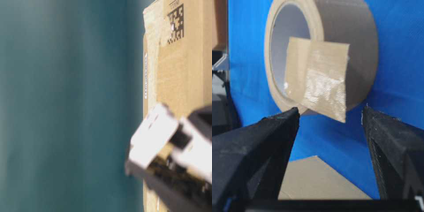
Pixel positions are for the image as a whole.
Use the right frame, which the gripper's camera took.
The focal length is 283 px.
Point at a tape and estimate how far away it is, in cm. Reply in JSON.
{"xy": [318, 77], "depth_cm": 19.2}
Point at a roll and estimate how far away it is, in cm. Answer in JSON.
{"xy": [357, 49], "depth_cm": 19.8}
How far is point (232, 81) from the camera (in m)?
0.520
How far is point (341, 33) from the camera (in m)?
0.191
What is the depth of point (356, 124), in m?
0.234
